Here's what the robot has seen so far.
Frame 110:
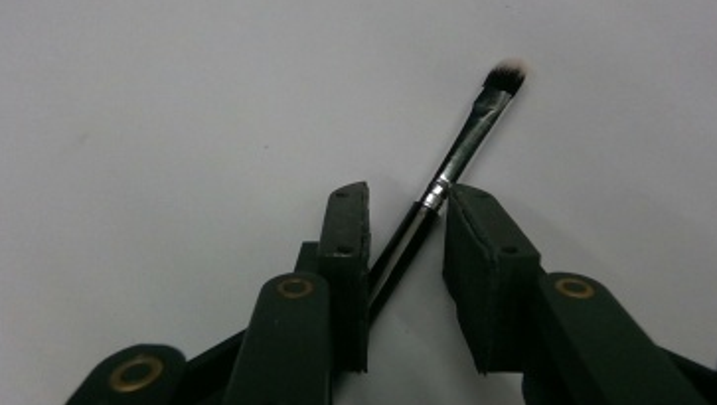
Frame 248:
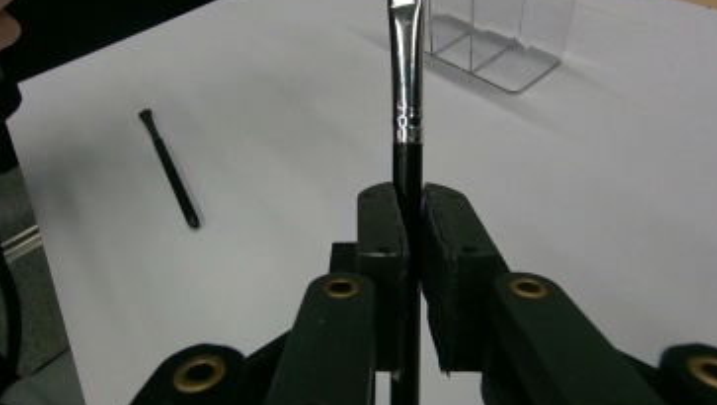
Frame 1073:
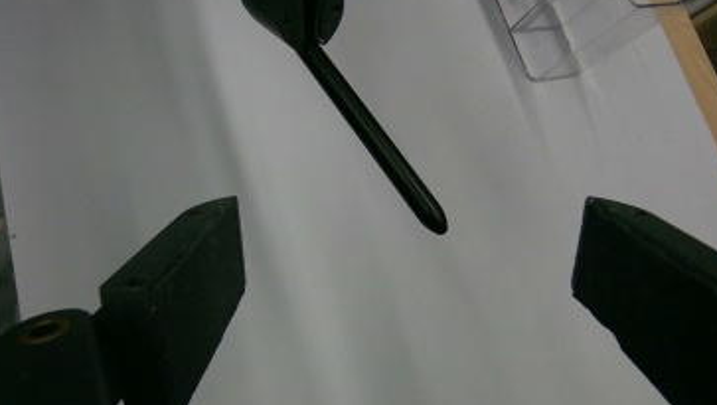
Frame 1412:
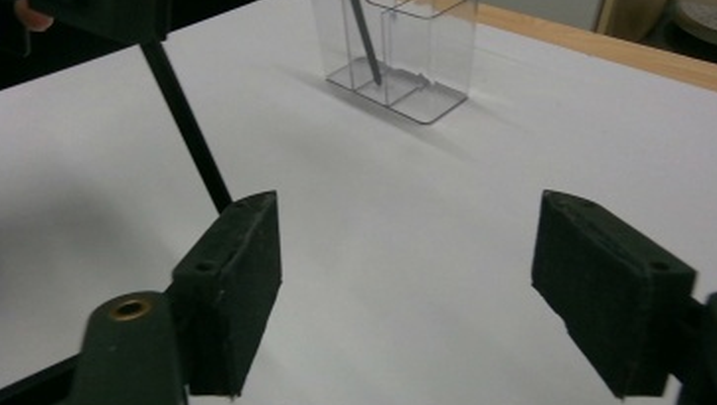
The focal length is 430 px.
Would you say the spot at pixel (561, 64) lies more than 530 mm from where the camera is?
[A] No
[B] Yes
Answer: [A] No
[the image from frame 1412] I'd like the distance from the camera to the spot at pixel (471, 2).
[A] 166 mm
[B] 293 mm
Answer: [B] 293 mm
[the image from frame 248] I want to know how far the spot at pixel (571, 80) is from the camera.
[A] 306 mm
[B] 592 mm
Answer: [A] 306 mm
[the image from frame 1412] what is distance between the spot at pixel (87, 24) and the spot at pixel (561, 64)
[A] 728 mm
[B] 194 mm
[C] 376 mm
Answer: [C] 376 mm
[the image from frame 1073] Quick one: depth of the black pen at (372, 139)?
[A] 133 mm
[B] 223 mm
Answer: [A] 133 mm
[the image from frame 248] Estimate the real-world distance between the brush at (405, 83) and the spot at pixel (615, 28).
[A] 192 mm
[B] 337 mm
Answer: [B] 337 mm
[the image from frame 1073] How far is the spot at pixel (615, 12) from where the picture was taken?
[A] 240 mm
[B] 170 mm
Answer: [A] 240 mm
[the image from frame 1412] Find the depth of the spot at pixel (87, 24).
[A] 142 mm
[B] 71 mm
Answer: [A] 142 mm
